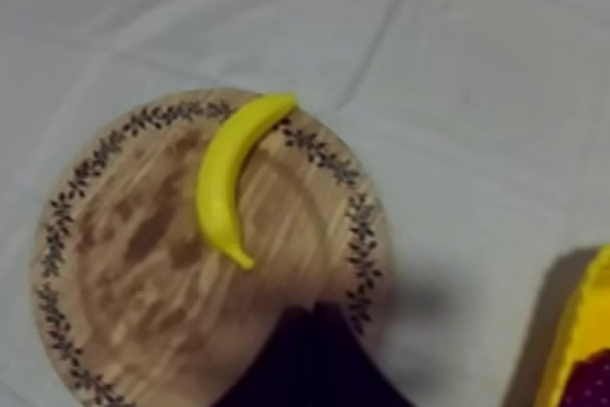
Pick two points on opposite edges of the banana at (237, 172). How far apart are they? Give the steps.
Physical size: about 12.5 cm
Opposite edges: (218, 248), (257, 99)
Apparent size = sqrt((257 - 218)^2 + (248 - 99)^2) = 154 px
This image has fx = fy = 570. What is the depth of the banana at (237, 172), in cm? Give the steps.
Depth = focal length * physical size / apparent size = 570 * 12.5 / 154 = 46.3 cm
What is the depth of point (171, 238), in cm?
46.5
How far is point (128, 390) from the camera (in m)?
0.420
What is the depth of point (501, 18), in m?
0.533
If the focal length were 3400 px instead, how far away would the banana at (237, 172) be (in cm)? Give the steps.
Depth = focal length * physical size / apparent size = 3400 * 12.5 / 154 = 276.0 cm
